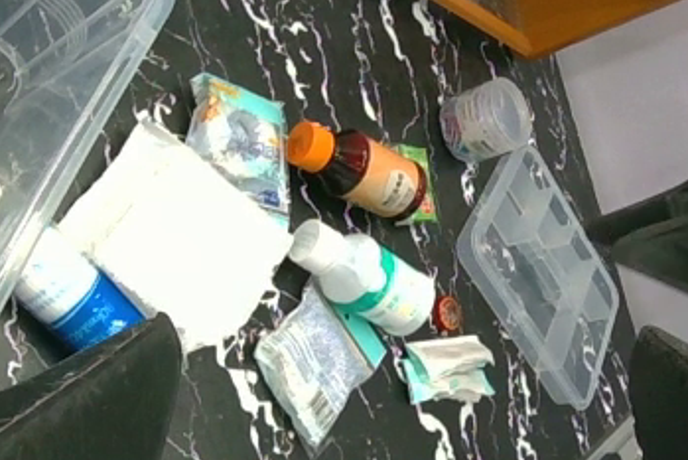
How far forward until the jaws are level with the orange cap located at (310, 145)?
Around 26 cm.
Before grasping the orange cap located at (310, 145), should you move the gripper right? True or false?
False.
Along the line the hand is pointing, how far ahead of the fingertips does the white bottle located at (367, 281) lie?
Around 20 cm.
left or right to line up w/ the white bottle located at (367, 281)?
Left.
